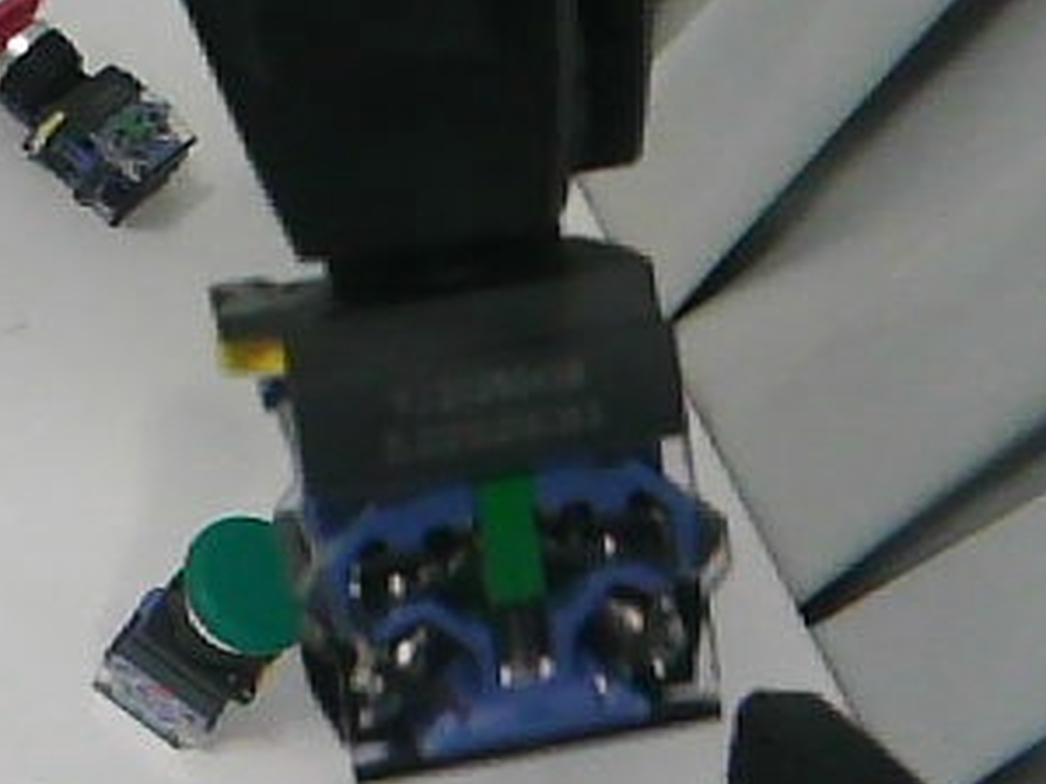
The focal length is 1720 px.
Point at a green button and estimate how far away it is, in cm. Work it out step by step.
Position in the image: (232, 579)
Edge pixels: (216, 521), (262, 657)
Size in the image = √((262 - 216)² + (657 - 521)²) = 144 px
True size ≈ 3.9 cm
Distance from the camera = focal length · true size / size in the image = 1720 · 3.9 / 144 = 46.6 cm
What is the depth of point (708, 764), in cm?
58.4
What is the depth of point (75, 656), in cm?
50.7
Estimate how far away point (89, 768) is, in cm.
49.2
